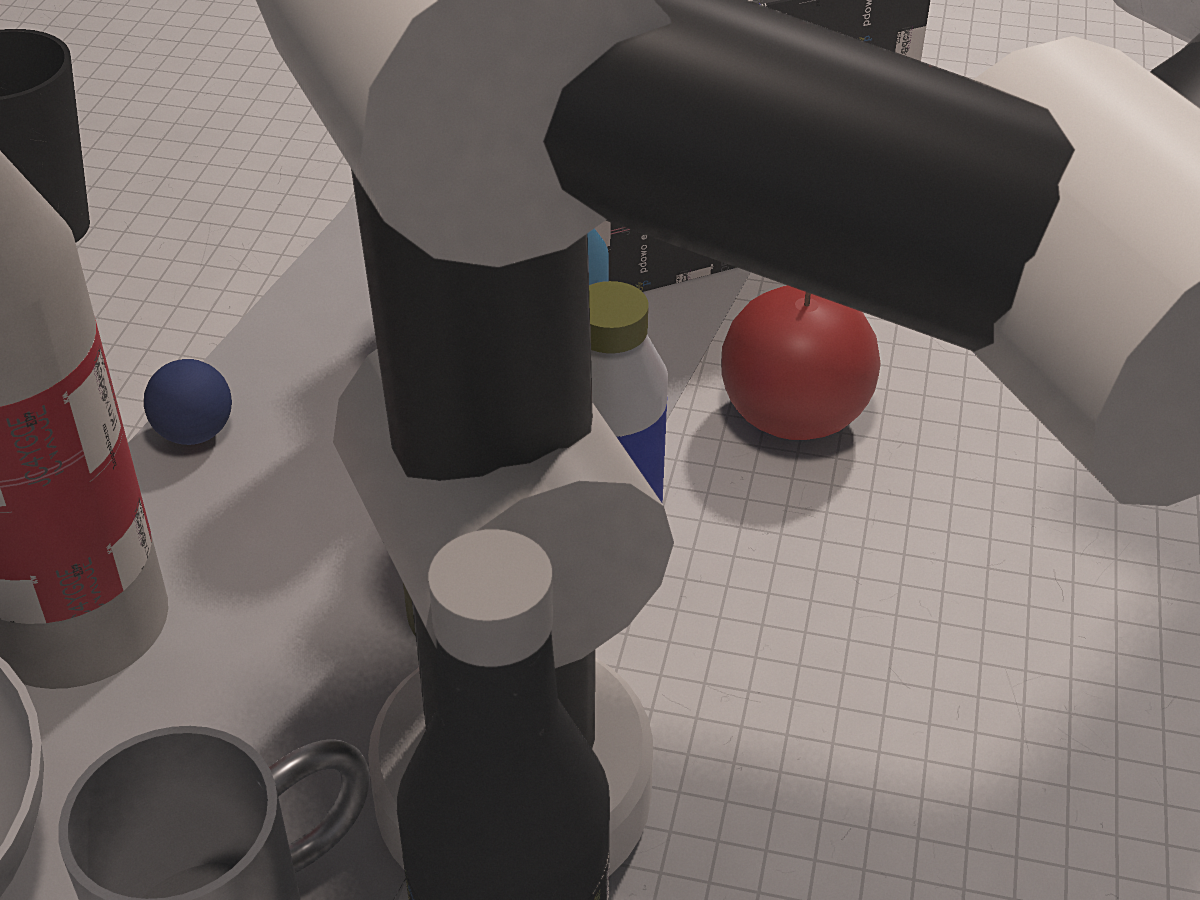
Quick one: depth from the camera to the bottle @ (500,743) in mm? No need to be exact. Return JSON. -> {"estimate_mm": 418}
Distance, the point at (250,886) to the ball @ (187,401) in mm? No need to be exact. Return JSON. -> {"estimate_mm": 286}
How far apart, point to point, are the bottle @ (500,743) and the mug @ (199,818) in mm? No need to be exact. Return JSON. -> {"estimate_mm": 206}
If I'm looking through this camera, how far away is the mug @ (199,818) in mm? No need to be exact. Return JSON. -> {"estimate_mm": 579}
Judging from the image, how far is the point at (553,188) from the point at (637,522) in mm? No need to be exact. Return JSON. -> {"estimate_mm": 127}
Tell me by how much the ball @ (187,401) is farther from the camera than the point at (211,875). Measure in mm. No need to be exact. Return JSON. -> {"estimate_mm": 146}
